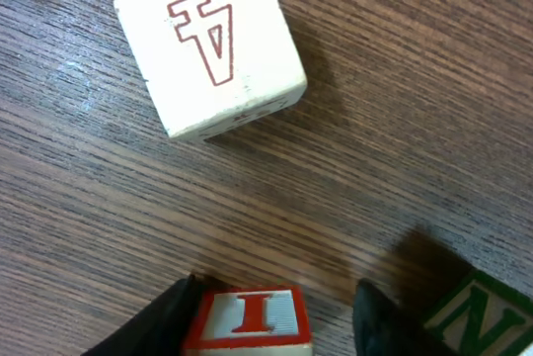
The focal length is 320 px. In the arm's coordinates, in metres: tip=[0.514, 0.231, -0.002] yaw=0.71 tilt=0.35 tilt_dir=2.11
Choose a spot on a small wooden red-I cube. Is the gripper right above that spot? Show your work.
Small wooden red-I cube: pixel (249, 318)
Going straight down, the gripper lands at: (273, 294)
Gap right in the image: about -0.007 m
Gap up in the image: about -0.001 m
Image right, in the arm's axes = (cos(yaw), sin(yaw)) = (cos(0.71), sin(0.71)) = (0.758, 0.652)
Image up, in the arm's axes = (-sin(yaw), cos(yaw)) = (-0.652, 0.758)
Move = gap right * image right + gap up * image up = -0.007 * (0.758, 0.652) + (-0.001) * (-0.652, 0.758) = (-0.005, -0.005) m
New position = tip + move = (0.514, 0.231) + (-0.005, -0.005) = (0.509, 0.226) m
Distance to move = sqrt((-0.005)^2 + (-0.005)^2) = 0.007 m
Lined up (within 0.02 m)? 0.007 < 0.02, so yes
